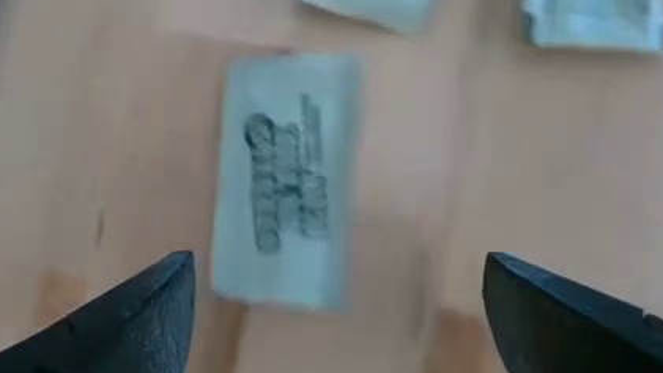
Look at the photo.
Would you say the surface at (473, 370) sits under 0.07 metres away from the camera?
no

At what distance from the camera does the surface at (22, 328) appear?
0.132 metres

The surface at (468, 16) — depth?
0.130 metres

